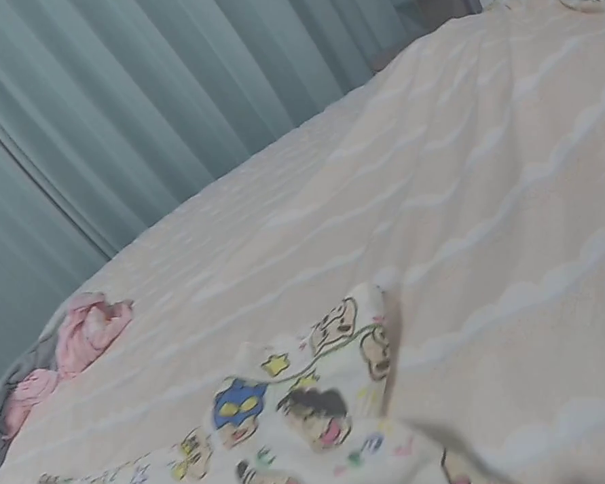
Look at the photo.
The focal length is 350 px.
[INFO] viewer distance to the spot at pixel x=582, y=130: 199 mm
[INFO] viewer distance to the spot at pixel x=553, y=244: 184 mm
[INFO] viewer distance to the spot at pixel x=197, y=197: 1144 mm
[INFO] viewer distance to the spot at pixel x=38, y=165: 1374 mm
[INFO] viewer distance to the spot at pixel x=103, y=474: 279 mm
